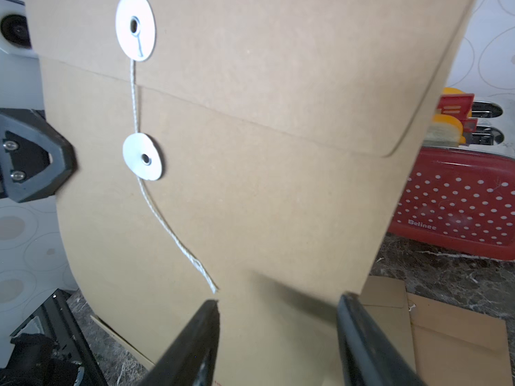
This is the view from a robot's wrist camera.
**Question:** how far left-right is the red dotted toaster near (461, 200) relative to the hand
[A] right: 0.266 m
[B] left: 0.266 m
**Answer:** A

**Question:** gripper pushed 0.3 m where it points... still short of the red dotted toaster near (461, 200)?
[A] No
[B] Yes
**Answer:** A

